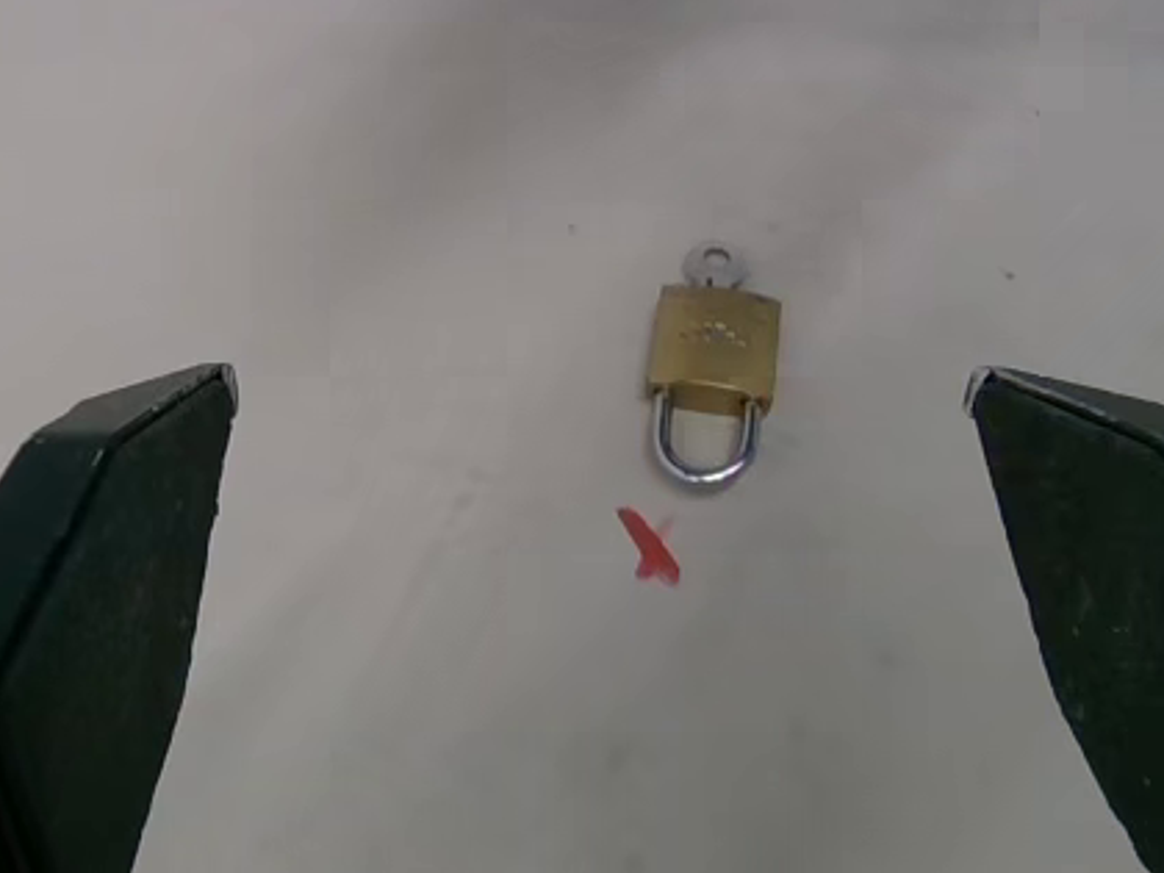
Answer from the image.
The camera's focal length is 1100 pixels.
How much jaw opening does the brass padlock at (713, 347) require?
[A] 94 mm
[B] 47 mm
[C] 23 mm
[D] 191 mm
C

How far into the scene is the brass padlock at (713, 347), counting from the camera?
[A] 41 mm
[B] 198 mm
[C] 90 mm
B

